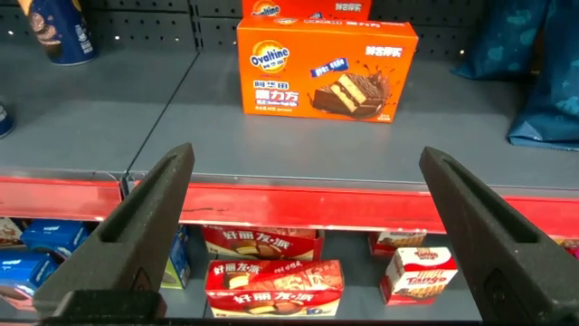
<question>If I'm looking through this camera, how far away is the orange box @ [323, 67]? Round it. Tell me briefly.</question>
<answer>Somewhere near 32 centimetres.</answer>
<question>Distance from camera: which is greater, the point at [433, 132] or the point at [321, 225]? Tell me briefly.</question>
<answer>The point at [433, 132].</answer>
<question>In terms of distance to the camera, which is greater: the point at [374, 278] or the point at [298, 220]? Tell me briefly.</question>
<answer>The point at [374, 278] is farther.</answer>
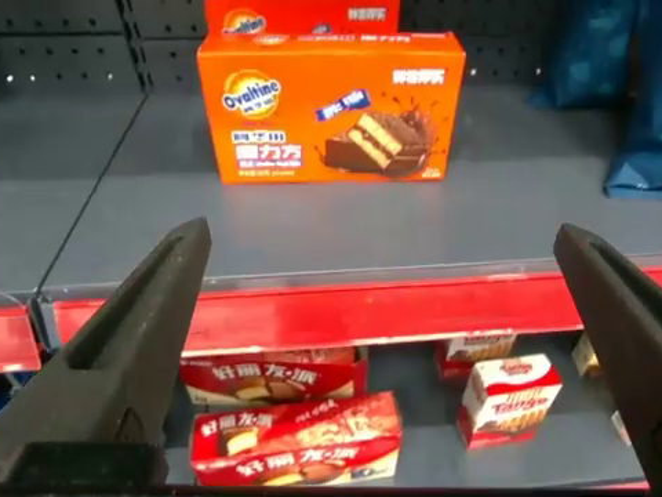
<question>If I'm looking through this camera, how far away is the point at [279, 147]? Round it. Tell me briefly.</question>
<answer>Somewhere near 35 centimetres.</answer>
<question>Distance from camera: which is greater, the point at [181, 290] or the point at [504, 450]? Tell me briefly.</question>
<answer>The point at [504, 450].</answer>
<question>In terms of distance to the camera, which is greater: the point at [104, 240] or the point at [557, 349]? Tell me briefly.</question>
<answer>The point at [557, 349] is farther.</answer>
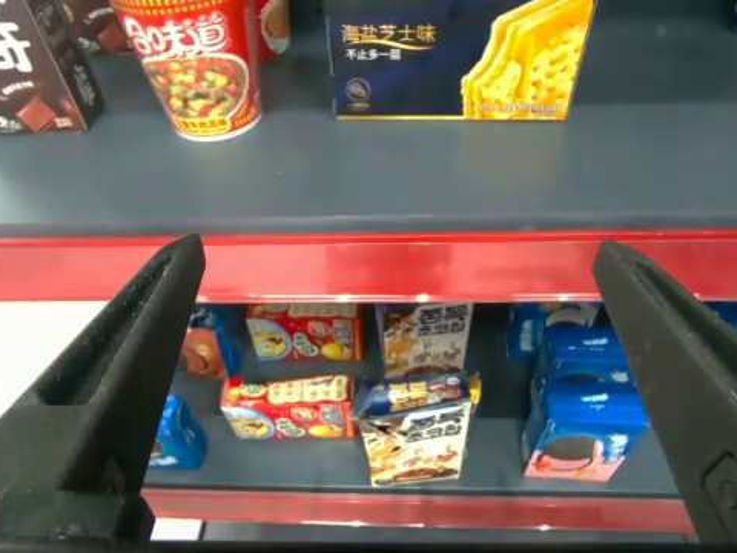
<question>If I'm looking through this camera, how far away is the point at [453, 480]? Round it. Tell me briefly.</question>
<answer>Somewhere near 58 centimetres.</answer>
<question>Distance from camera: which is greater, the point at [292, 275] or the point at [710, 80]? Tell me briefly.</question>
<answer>The point at [710, 80].</answer>
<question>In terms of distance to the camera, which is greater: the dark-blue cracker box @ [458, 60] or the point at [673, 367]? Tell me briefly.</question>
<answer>The dark-blue cracker box @ [458, 60] is farther.</answer>
